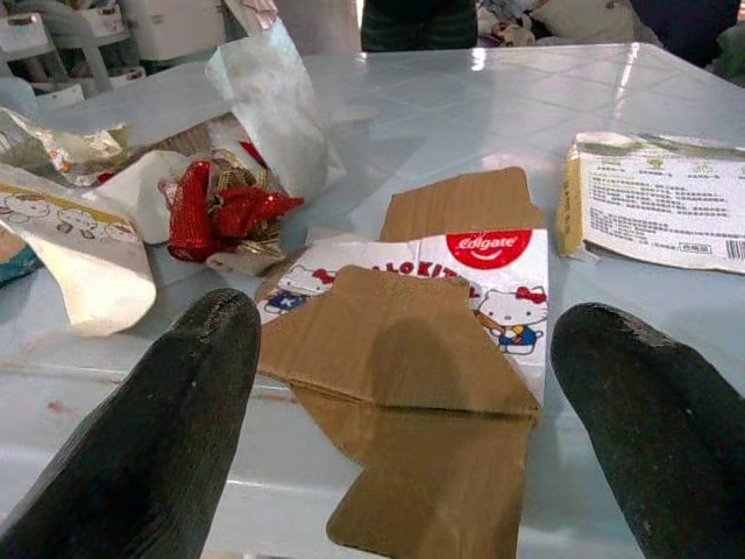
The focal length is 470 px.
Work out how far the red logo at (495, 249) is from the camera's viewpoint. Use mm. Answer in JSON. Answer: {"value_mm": 190}
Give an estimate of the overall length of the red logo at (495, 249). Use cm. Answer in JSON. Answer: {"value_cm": 3.0}
